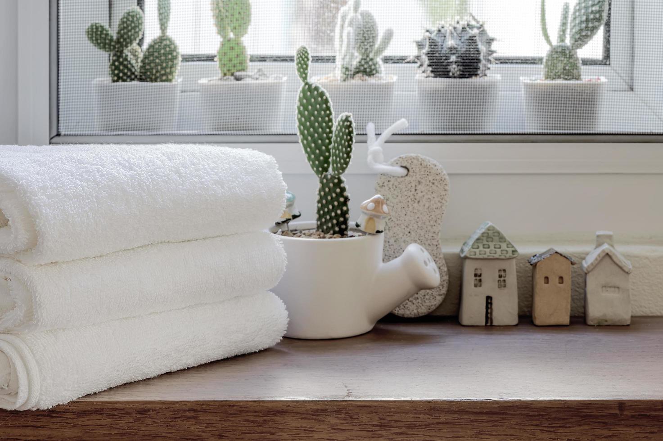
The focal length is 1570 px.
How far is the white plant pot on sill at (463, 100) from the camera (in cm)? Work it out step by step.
Edge pixels: (417, 104), (498, 104)
Actual span ≈ 7.1 cm
Span in the image = 498 - 417 = 81 px
Distance = focal length * actual span / span in the image = 1570 * 7.1 / 81 = 137.6 cm
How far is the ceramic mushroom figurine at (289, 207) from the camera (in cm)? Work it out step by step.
Edge pixels: (289, 191), (277, 225)
Actual span ≈ 3.1 cm
Span in the image = sqrt((289 - 277)^2 + (225 - 191)^2) = 36 px
Distance = focal length * actual span / span in the image = 1570 * 3.1 / 36 = 135.2 cm
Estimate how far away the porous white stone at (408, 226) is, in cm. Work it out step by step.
Edge pixels: (412, 154), (412, 317)
Actual span ≈ 14.1 cm
Span in the image = 317 - 154 = 163 px
Distance = focal length * actual span / span in the image = 1570 * 14.1 / 163 = 135.8 cm
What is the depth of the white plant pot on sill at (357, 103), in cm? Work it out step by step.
Edge pixels: (314, 80), (395, 80)
Actual span ≈ 7.3 cm
Span in the image = 395 - 314 = 81 px
Distance = focal length * actual span / span in the image = 1570 * 7.3 / 81 = 141.5 cm
